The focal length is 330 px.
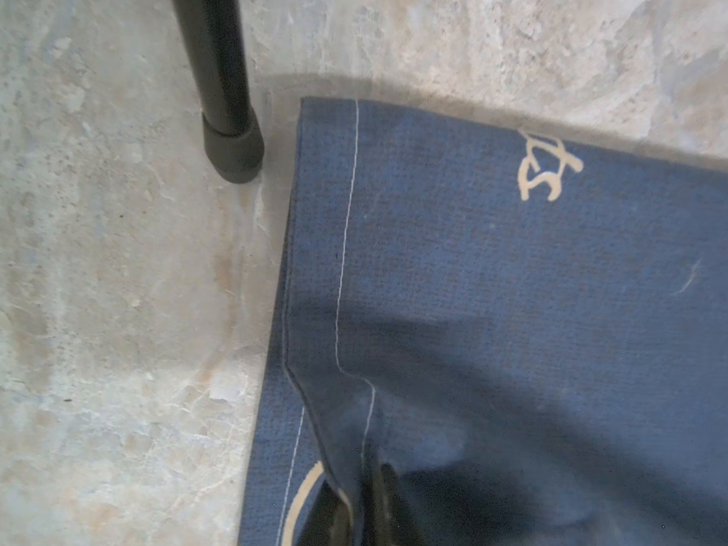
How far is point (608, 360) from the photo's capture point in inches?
4.92

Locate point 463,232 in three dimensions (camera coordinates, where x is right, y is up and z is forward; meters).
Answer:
(0.034, 0.013, 0.114)

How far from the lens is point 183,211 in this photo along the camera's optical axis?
12.2cm

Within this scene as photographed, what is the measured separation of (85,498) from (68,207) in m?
0.107

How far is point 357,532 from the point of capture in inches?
2.83

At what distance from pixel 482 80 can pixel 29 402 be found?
20.3 centimetres

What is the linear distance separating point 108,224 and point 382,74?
4.32 inches

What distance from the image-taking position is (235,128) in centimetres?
9.4

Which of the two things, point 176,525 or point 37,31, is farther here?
point 176,525

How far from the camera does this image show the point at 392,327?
0.120 meters

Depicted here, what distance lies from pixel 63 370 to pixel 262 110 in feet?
0.384

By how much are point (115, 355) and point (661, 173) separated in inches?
8.22

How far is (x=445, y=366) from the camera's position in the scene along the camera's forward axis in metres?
0.122

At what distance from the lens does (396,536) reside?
0.063 meters

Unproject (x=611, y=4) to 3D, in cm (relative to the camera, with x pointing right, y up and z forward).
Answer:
(9.1, 9.2, 12.3)

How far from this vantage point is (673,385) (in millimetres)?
128

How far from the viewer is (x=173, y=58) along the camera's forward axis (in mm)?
115

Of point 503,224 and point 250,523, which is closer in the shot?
point 503,224

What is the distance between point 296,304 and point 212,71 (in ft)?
0.225

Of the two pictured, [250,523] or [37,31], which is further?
[250,523]

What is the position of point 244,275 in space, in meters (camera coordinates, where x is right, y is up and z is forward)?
(-0.045, -0.001, 0.126)
